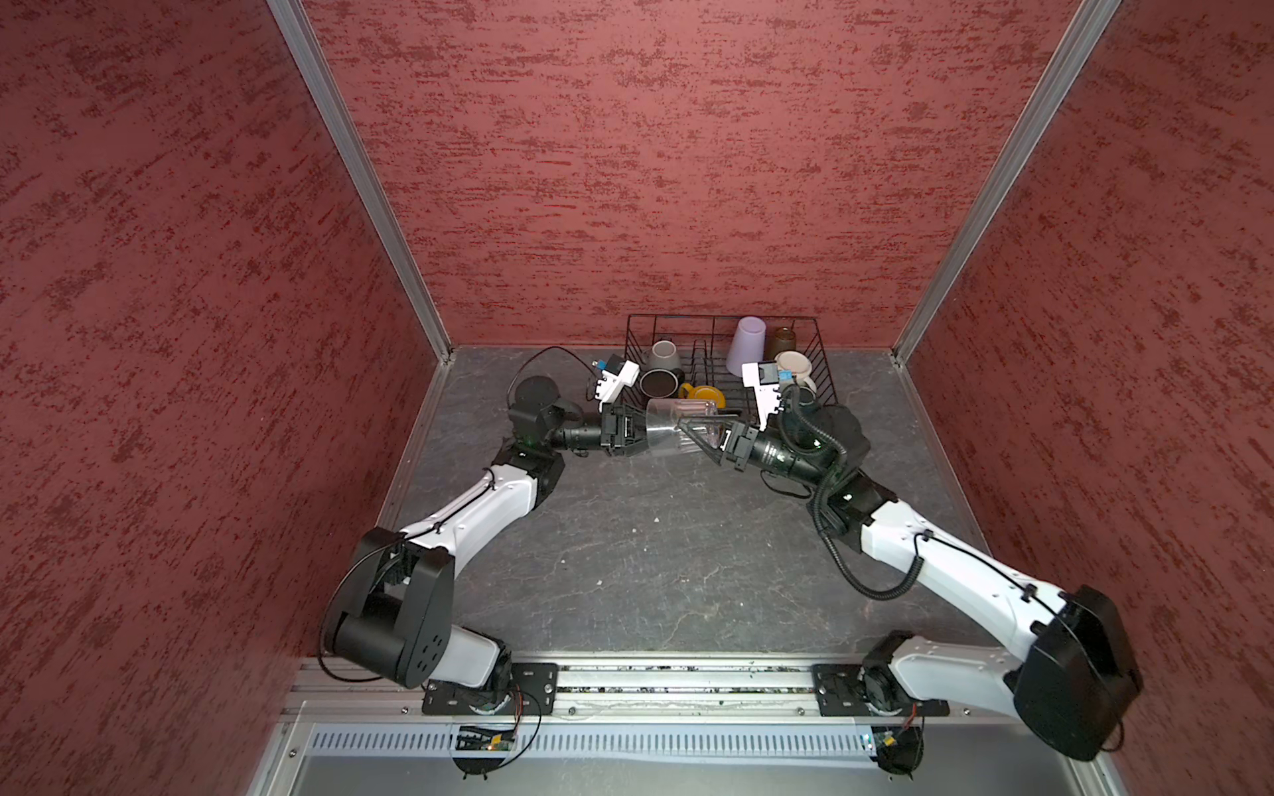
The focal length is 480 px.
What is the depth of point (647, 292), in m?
1.133
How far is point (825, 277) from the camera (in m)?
1.108
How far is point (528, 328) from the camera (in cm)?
123.5
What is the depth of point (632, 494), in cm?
97.6
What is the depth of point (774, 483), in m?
1.002
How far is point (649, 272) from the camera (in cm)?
108.9
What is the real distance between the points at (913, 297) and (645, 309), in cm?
64.6
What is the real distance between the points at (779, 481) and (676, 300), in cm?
48.1
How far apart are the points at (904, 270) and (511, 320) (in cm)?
94.3
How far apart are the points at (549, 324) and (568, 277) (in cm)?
16.3
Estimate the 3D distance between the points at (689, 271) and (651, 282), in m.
0.092
